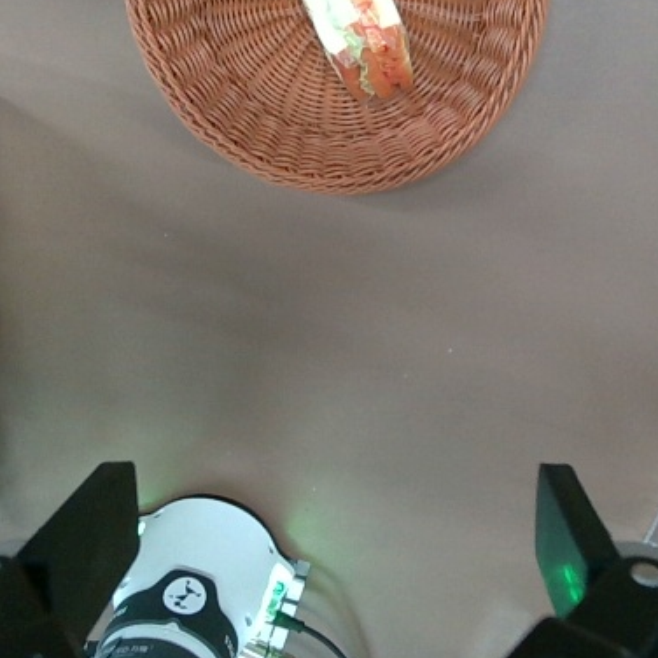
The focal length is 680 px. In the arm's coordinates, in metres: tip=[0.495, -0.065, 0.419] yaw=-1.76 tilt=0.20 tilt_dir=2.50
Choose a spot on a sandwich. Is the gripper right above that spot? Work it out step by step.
Sandwich: pixel (347, 0)
Where the gripper would land: (416, 160)
Offset right in the picture ≈ -0.039 m
Offset up in the picture ≈ 0.111 m
Picture right, in the arm's axes = (cos(yaw), sin(yaw)) = (cos(-1.76), sin(-1.76)) = (-0.188, -0.982)
Picture up, in the arm's axes = (-sin(yaw), cos(yaw)) = (0.982, -0.188)
Move = offset right · picture right + offset up · picture up = -0.039 · (-0.188, -0.982) + 0.111 · (0.982, -0.188) = (0.116, 0.017) m
Goal = tip + move = (0.495, -0.065) + (0.116, 0.017) = (0.611, -0.048) m
Length of the move = √(0.116² + 0.017²) = 0.117 m
Lined up (within 0.02 m)? 0.117 ≥ 0.02, so no
